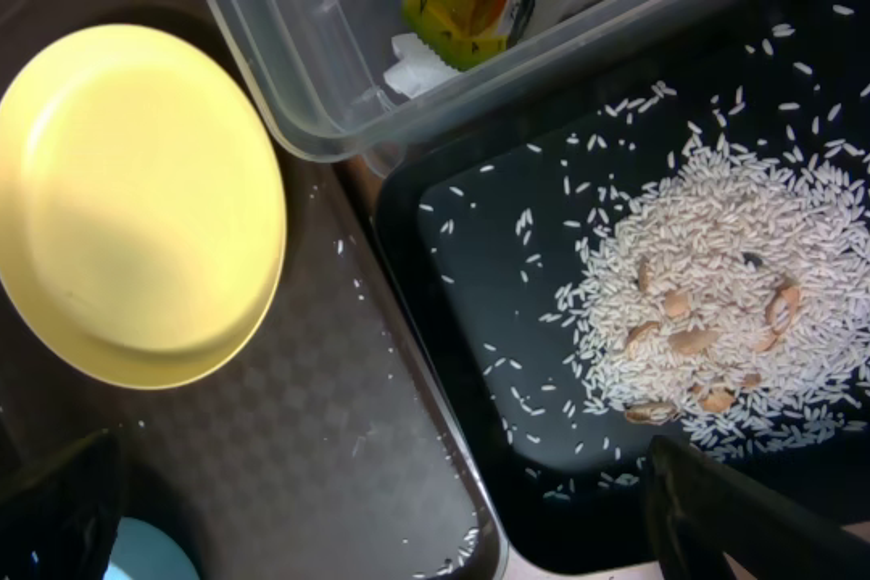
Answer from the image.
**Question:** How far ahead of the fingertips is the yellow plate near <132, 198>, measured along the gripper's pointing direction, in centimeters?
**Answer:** about 20.6 cm

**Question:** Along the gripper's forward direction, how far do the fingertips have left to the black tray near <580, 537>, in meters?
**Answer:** about 0.105 m

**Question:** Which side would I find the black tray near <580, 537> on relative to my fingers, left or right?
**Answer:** right

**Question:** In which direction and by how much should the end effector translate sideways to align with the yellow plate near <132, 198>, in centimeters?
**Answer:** left: 13.5 cm

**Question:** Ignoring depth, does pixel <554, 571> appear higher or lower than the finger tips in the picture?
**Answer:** lower

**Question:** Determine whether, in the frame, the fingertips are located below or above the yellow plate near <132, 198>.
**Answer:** below

